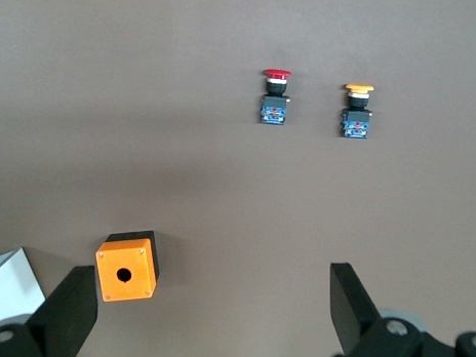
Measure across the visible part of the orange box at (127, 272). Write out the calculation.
Real span ≈ 9.8 cm
Endpoints: (124, 233), (130, 299)
Span in the image = √((130 − 124)² + (299 − 233)²) = 66 px
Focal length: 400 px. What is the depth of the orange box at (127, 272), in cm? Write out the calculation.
Depth = focal length × real span ÷ span in the image = 400 × 9.8 ÷ 66 = 59.4 cm
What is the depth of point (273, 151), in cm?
60.3
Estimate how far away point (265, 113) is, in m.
0.566
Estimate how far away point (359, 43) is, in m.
0.578
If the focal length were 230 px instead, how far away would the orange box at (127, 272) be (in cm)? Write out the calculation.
Depth = focal length × real span ÷ span in the image = 230 × 9.8 ÷ 66 = 34.2 cm
